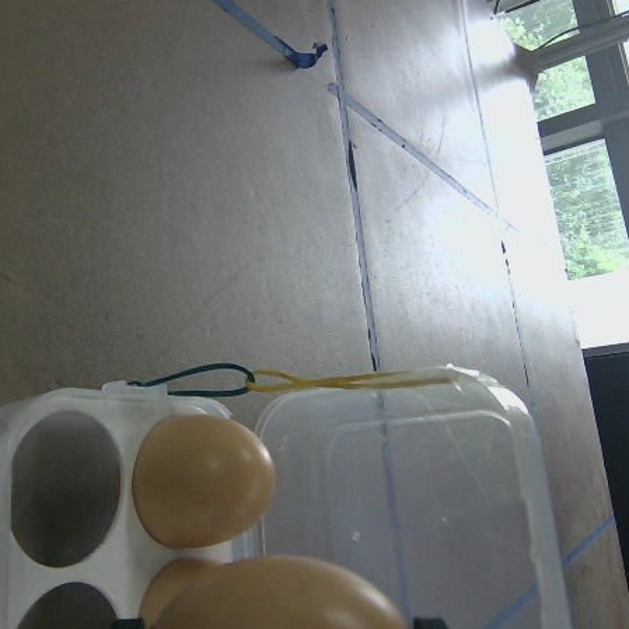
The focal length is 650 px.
Operator: Range to the egg @ (202,471)?
Robot: Close to 200 millimeters.
Operator: will need to grip the egg @ (202,471), how wide is it
Robot: I'd estimate 45 millimeters.
